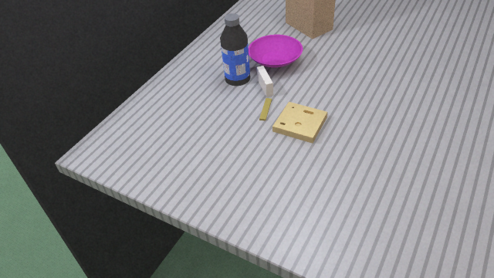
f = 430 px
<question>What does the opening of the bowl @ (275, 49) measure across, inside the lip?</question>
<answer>12 cm</answer>
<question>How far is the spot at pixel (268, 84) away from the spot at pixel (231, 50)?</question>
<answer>10 cm</answer>
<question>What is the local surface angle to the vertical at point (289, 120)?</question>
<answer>89°</answer>
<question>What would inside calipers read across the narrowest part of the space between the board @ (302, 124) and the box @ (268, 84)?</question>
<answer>5 cm</answer>
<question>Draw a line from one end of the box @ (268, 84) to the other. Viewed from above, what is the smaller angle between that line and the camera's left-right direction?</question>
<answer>74°</answer>
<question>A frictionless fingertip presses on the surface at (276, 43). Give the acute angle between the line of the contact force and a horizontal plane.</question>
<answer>50°</answer>
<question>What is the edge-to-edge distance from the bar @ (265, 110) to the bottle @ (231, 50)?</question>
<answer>7 cm</answer>
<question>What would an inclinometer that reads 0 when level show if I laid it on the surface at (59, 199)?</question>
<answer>90°</answer>
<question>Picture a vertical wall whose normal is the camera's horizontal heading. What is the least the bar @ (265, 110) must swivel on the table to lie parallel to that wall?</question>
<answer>77°</answer>
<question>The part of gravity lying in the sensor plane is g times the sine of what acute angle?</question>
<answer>46°</answer>
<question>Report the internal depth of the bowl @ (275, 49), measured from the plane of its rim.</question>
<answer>3 cm</answer>
